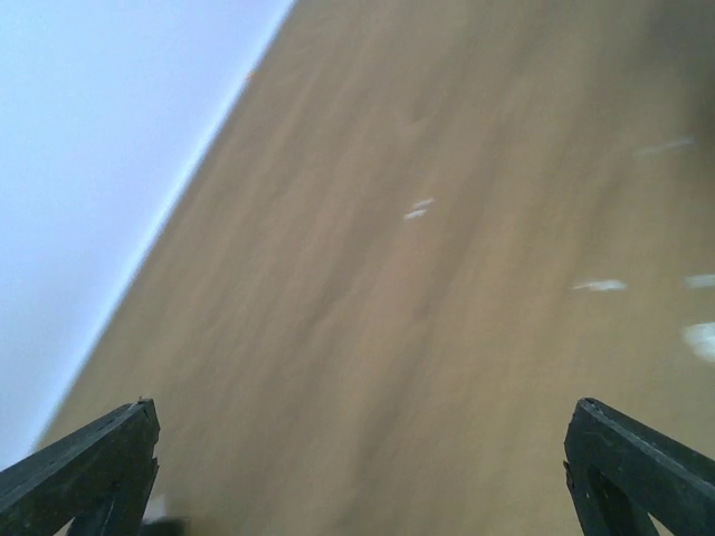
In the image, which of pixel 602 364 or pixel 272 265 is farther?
pixel 272 265

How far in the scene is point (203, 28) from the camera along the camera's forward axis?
0.444 metres

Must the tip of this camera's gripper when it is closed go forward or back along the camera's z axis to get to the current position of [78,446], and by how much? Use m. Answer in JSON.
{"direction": "back", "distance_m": 0.021}

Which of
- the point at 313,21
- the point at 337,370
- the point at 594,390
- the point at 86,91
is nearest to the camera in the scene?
the point at 594,390

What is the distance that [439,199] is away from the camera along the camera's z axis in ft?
0.959

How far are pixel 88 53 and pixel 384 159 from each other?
268mm

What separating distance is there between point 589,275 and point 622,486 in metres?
0.170

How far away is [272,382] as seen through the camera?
29.1cm

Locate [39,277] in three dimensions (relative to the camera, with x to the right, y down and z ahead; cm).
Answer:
(-27.0, 0.4, 37.0)

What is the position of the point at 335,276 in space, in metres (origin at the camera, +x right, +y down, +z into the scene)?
(-0.014, 0.003, 0.305)

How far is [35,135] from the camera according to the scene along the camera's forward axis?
1.137 ft

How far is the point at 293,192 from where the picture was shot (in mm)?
362

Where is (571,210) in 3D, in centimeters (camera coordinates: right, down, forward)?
(12.2, -3.5, 24.8)

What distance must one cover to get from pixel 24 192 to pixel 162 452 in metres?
0.235

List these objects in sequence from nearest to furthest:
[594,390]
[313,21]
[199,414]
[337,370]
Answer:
1. [594,390]
2. [337,370]
3. [199,414]
4. [313,21]

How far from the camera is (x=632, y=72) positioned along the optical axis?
267mm

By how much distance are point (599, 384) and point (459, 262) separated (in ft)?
0.325

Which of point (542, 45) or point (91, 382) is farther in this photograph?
point (91, 382)

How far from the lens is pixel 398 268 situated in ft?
0.933

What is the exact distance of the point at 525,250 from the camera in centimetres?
25.0

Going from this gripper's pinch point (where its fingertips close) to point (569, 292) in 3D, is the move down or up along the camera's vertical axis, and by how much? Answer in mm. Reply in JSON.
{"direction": "up", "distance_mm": 24}

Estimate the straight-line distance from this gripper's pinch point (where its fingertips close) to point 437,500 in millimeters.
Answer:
150

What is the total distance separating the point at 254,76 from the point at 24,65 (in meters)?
0.207

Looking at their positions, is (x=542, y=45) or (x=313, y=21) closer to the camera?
(x=542, y=45)

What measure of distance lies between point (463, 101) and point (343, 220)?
0.124m

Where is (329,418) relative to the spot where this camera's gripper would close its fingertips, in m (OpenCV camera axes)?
(-0.017, 0.053, 0.166)

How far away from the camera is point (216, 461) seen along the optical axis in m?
0.285
